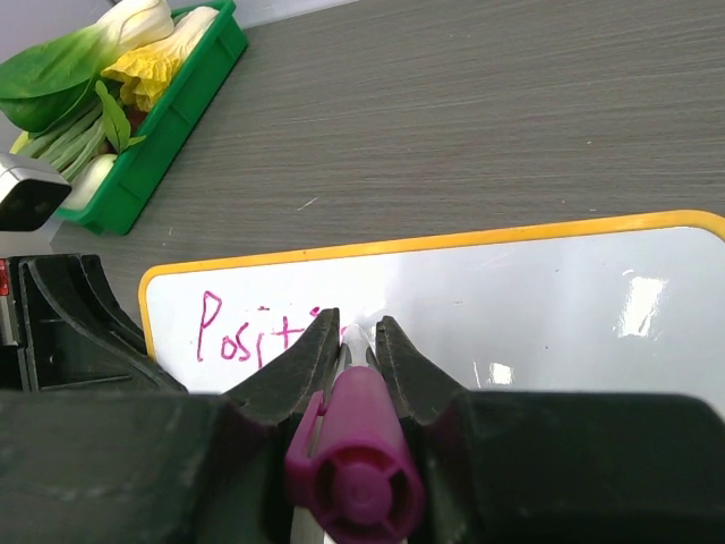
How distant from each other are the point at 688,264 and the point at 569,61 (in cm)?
30.7

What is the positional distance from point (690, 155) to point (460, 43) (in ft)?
0.827

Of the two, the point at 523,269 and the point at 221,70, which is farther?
the point at 221,70

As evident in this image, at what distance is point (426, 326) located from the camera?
0.642ft

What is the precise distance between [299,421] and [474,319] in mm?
138

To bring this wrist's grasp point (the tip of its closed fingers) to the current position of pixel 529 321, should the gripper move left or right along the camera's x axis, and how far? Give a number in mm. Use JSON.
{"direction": "right", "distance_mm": 69}

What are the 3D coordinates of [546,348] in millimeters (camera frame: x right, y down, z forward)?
(72, 30, 175)

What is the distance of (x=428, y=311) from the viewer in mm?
194

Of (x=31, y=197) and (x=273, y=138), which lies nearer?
(x=31, y=197)

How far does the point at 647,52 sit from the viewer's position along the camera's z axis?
359 mm

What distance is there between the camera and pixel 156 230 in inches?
20.71

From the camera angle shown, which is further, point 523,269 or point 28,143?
point 28,143

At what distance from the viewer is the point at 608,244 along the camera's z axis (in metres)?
0.161

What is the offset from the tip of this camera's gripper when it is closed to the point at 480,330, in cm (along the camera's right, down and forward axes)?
(5.2, 0.7, 3.6)

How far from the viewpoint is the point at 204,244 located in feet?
1.567

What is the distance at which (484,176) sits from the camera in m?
0.370

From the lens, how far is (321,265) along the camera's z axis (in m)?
0.215

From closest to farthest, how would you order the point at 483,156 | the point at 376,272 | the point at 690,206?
1. the point at 376,272
2. the point at 690,206
3. the point at 483,156

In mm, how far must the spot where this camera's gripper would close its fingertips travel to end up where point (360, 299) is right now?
59

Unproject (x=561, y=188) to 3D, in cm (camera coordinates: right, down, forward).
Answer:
(15.0, -6.3, 33.6)

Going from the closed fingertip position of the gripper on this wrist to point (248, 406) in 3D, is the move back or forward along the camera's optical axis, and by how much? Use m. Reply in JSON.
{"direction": "back", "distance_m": 0.076}

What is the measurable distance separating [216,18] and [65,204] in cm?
31.3

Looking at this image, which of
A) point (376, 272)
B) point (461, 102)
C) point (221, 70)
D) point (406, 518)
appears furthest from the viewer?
point (221, 70)

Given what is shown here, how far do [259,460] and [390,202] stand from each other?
36.1cm

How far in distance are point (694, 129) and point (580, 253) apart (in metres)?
0.235

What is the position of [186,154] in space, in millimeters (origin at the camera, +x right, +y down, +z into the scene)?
(-232, -152, 577)

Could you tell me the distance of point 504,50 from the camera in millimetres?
427
